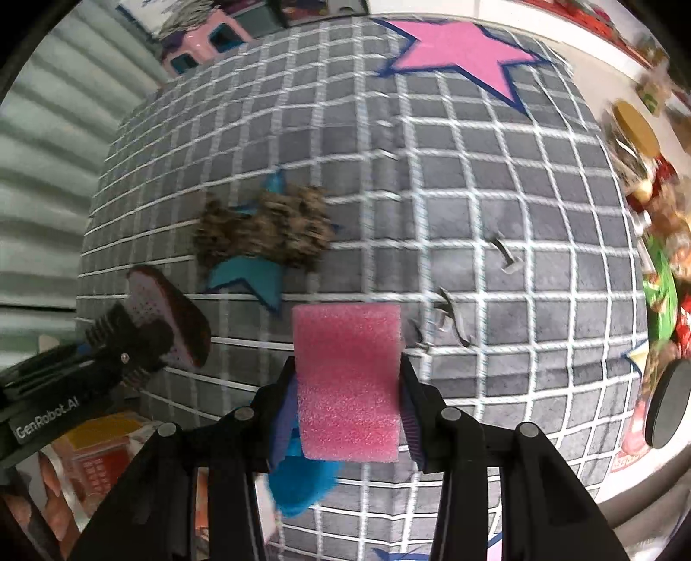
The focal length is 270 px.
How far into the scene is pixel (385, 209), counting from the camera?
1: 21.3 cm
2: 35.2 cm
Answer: 1
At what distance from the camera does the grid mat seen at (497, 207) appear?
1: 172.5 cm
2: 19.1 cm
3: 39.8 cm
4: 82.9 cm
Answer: 2
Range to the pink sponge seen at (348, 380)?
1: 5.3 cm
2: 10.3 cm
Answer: 2
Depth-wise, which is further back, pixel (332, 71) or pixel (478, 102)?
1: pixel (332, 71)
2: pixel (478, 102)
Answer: 1
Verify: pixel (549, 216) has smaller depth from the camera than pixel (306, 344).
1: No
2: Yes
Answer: 1
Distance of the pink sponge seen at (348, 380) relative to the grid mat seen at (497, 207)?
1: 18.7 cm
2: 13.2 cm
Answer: 1
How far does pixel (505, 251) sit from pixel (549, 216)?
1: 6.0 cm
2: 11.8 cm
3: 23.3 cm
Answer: 1
